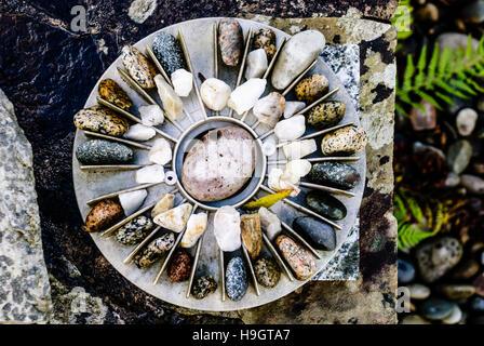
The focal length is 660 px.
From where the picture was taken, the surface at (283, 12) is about 853 mm away.
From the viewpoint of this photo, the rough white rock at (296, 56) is 733 mm away.
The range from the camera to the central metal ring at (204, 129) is 753 mm.
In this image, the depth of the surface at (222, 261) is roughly 724 mm.
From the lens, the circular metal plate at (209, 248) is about 745 mm away.
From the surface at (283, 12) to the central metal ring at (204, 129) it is 210 mm.
